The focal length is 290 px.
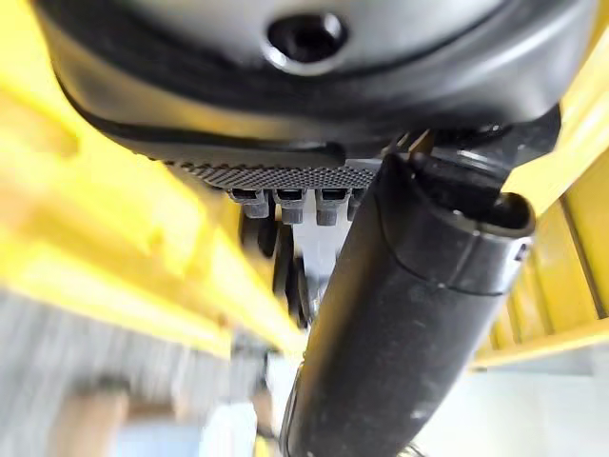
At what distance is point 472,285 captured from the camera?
6.1cm

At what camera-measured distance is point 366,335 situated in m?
0.073

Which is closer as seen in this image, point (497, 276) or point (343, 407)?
point (497, 276)

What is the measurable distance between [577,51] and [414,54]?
2.4 centimetres

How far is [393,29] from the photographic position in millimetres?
42

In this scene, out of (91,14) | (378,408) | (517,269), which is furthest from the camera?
(378,408)

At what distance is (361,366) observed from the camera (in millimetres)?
79

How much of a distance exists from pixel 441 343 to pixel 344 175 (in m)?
0.054

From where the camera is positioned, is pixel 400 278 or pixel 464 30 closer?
pixel 464 30

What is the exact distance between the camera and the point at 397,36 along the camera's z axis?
4.3 cm

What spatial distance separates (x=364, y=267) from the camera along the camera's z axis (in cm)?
6.8

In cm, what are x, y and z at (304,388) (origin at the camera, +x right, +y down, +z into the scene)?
(-0.4, 5.0, 9.7)

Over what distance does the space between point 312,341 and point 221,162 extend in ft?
0.194

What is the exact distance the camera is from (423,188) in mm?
58

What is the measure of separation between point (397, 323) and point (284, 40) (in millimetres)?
61

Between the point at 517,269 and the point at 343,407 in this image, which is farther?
the point at 343,407

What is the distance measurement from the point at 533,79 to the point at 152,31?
0.193 ft

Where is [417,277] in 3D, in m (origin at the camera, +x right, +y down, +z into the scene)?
(0.021, 0.008, 0.062)

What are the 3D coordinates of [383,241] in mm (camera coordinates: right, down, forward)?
(14, 0, 63)

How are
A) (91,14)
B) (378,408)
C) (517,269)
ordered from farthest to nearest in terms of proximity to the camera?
(378,408), (517,269), (91,14)

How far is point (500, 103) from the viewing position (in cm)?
4.9

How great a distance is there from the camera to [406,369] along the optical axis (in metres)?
0.076

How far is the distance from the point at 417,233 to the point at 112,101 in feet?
0.200
